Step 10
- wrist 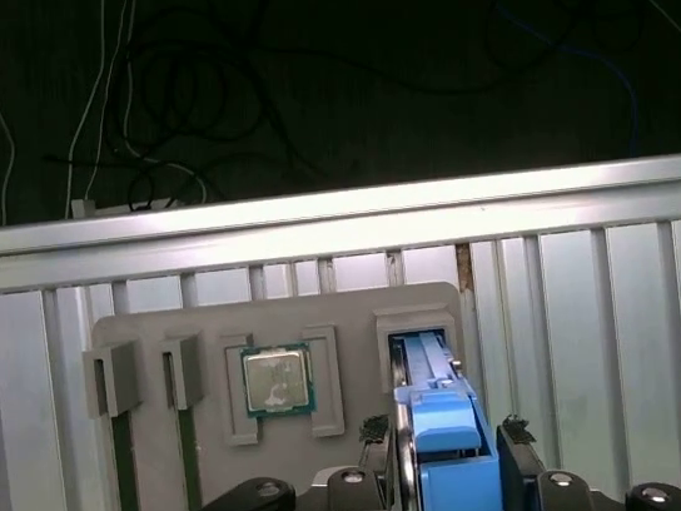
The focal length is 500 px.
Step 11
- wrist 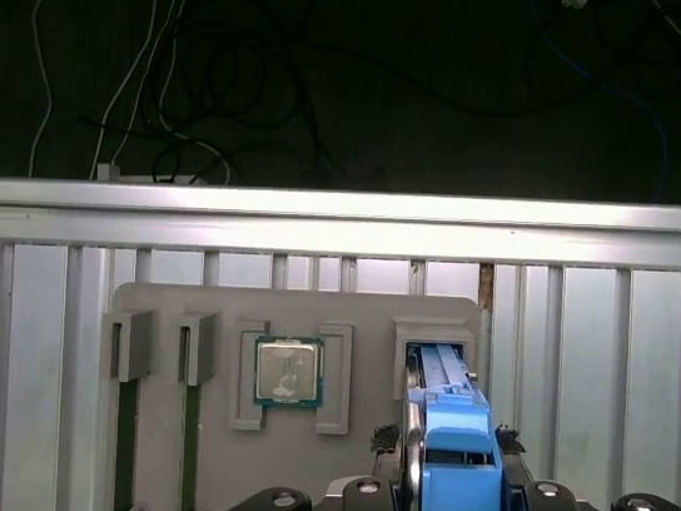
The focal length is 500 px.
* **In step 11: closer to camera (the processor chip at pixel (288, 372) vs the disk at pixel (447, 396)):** the disk
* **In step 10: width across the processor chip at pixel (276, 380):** 3.7 cm
